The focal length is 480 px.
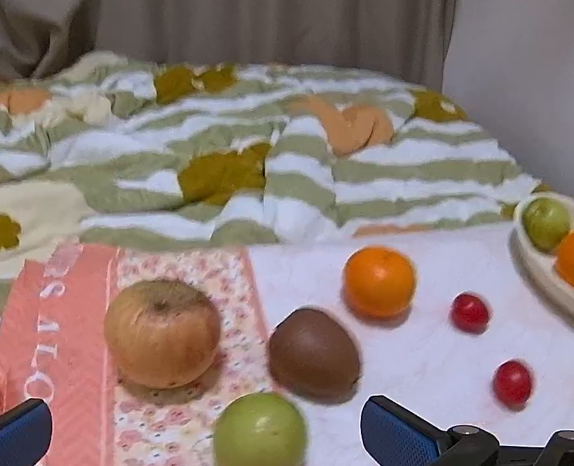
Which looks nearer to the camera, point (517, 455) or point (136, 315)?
point (517, 455)

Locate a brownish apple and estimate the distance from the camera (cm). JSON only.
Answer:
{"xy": [161, 333], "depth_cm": 25.9}

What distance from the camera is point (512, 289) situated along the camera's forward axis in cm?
41.7

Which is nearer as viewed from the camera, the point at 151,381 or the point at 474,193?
the point at 151,381

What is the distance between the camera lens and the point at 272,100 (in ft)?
3.648

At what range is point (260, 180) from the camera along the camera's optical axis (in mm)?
785

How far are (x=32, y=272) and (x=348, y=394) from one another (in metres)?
0.268

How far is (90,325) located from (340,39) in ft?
4.665

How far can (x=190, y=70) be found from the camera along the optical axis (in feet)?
4.127

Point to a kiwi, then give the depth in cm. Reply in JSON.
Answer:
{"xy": [313, 354], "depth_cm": 29.1}

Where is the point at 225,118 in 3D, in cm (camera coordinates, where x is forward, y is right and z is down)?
(102.0, -12.6, -24.9)

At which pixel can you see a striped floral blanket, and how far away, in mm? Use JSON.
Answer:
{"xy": [92, 166], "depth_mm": 826}

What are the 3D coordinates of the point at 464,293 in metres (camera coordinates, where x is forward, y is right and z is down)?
(0.372, 0.145, 0.045)

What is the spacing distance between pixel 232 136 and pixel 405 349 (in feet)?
2.274

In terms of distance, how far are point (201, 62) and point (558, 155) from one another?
3.490ft

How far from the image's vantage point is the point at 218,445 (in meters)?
0.233

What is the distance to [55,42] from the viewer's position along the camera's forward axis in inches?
44.73

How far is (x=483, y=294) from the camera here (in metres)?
0.406

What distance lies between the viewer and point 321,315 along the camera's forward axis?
312mm

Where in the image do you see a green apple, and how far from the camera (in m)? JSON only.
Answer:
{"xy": [258, 439], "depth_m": 0.229}

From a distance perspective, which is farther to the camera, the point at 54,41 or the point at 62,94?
the point at 54,41
